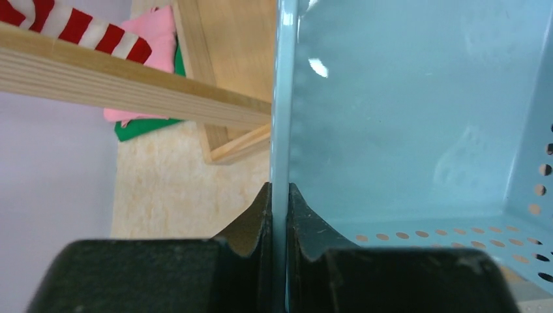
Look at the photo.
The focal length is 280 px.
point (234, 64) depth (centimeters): 44
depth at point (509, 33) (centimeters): 19
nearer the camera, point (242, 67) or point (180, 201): point (242, 67)
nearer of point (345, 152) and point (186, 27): point (345, 152)
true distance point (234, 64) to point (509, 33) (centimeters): 35
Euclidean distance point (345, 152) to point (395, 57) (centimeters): 7
